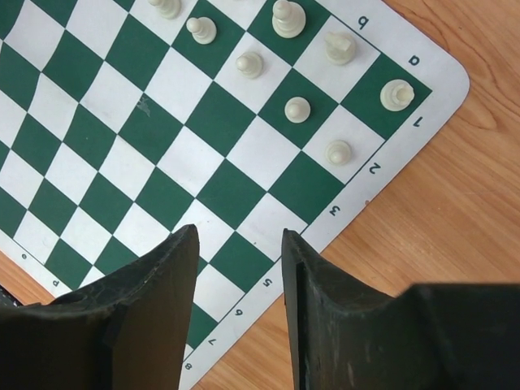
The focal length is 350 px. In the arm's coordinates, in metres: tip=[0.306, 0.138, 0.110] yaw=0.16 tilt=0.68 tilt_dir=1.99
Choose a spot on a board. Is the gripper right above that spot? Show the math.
Board: at (99, 134)
Where the gripper would land: (274, 189)
Error right in the image ≈ -0.133 m
Error up in the image ≈ 0.037 m
Image right, in the arm's axes = (cos(yaw), sin(yaw)) = (cos(0.16), sin(0.16)) = (0.987, 0.159)
Image up, in the arm's axes = (-sin(yaw), cos(yaw)) = (-0.159, 0.987)
Move = error right × image right + error up × image up = -0.133 × (0.987, 0.159) + 0.037 × (-0.159, 0.987) = (-0.137, 0.015) m
Goal = tip + move = (0.306, 0.138) + (-0.137, 0.015) = (0.169, 0.153) m
Length of the move = √((-0.137)² + 0.015²) = 0.138 m
Lined up (within 0.02 m)? 0.138 ≥ 0.02, so no
